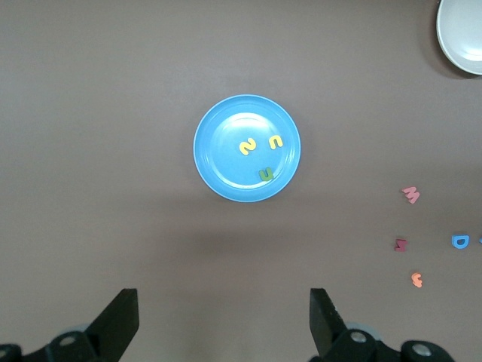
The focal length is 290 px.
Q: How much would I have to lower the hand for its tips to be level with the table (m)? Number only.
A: 0.413
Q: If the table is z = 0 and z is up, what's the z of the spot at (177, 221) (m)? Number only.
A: 0.000
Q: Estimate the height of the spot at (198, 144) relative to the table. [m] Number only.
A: 0.019
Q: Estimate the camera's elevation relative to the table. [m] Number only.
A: 0.565
